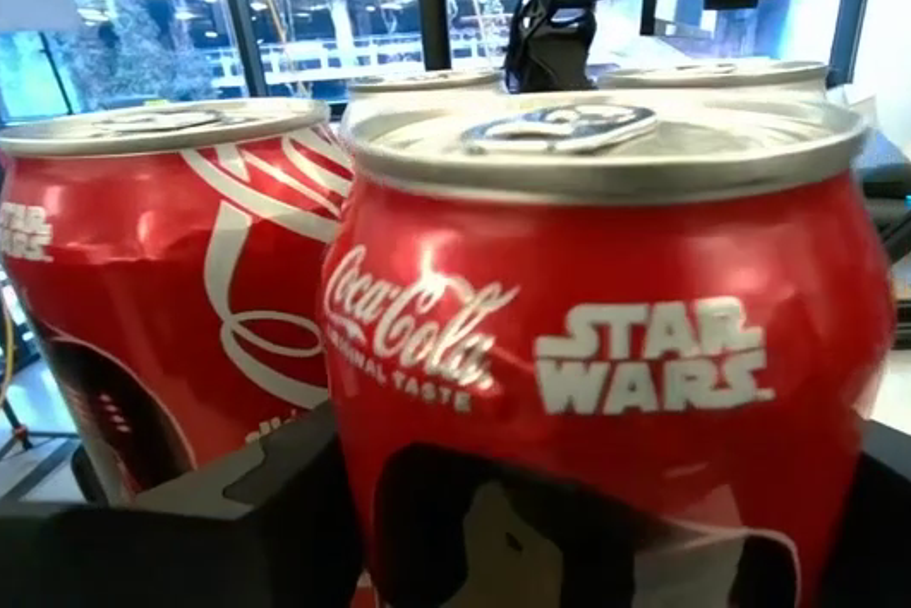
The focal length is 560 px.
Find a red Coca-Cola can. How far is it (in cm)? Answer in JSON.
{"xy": [608, 310], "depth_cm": 5.1}
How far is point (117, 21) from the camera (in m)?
2.941
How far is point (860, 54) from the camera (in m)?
2.752
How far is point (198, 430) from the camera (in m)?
0.100
